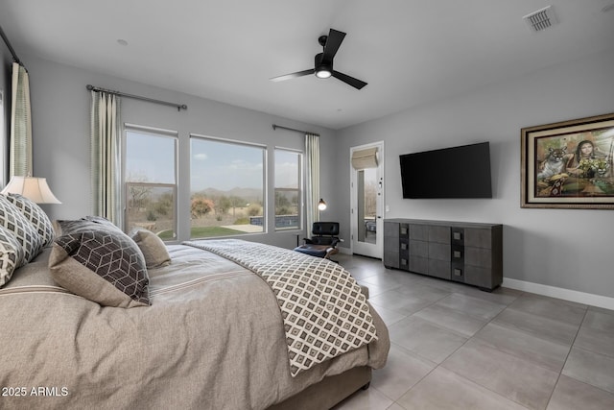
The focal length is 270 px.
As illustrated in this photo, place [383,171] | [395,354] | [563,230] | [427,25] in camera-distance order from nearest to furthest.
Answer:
[395,354] < [427,25] < [563,230] < [383,171]

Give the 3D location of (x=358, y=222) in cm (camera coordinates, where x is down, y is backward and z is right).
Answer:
(38, -591, 113)

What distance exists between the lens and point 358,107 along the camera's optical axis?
4797 mm

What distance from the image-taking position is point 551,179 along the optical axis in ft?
11.1

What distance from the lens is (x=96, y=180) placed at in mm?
3453

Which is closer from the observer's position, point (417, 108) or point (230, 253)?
point (230, 253)

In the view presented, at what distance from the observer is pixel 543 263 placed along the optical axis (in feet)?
11.4

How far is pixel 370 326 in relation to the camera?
5.16ft

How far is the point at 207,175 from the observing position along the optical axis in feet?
15.0

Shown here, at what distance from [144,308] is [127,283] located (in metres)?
0.14

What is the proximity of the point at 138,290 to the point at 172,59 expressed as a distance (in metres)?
3.01

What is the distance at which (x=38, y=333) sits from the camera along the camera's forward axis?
35.3 inches

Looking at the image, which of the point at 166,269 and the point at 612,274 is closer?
the point at 166,269

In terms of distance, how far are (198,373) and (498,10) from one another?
344 centimetres

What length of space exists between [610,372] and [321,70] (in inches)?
132

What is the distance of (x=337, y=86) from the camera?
3.94 metres

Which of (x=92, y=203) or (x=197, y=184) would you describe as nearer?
(x=92, y=203)

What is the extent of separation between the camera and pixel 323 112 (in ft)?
16.8

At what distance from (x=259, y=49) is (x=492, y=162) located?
3.52 metres

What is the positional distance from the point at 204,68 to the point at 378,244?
14.2 feet

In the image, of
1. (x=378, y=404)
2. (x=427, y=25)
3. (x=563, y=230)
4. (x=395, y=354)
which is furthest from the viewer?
(x=563, y=230)

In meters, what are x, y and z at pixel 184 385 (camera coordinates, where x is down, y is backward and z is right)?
(0.70, -1.04, -0.47)

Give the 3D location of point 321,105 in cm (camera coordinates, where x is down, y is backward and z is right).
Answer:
(-175, -470, 26)
